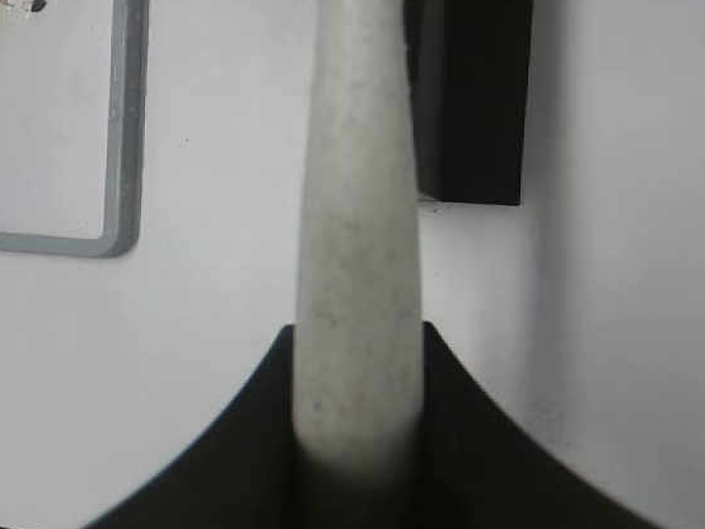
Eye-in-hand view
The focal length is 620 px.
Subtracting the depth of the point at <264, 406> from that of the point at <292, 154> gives 163 millimetres.
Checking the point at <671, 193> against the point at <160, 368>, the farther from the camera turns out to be the point at <160, 368>.
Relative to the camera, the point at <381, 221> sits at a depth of 89 millimetres.
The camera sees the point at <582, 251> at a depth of 237 millimetres.
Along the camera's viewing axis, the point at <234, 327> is 265 millimetres out.
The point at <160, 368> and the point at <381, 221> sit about 209 millimetres from each other.
